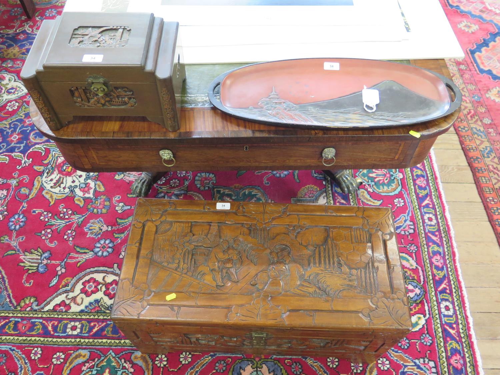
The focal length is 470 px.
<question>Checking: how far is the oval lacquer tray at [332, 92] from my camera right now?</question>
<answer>around 1.195 m</answer>
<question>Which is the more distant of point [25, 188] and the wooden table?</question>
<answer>point [25, 188]</answer>
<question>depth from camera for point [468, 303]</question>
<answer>around 1.350 m</answer>
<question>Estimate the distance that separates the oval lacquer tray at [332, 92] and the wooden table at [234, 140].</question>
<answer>around 0.289 m</answer>
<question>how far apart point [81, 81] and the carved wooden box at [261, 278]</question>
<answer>around 0.596 m</answer>
